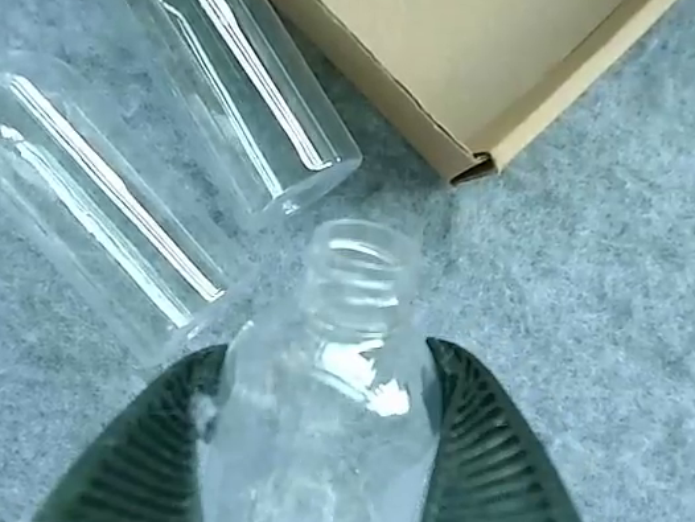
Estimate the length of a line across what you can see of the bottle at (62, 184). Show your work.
Physical size ≈ 4.5 cm
Edge pixels: (19, 223), (126, 128)
Size in pixels = √((126 − 19)² + (223 − 128)²) = 143 px
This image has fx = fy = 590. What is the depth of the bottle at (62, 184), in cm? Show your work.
Distance from the camera = focal length × physical size ÷ size in pixels = 590 × 4.5 ÷ 143 = 18.6 cm
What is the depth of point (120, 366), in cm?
19.1
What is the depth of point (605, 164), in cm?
20.9
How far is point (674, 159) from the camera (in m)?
0.211
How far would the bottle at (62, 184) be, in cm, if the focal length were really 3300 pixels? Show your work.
Distance from the camera = focal length × physical size ÷ size in pixels = 3300 × 4.5 ÷ 143 = 103.8 cm
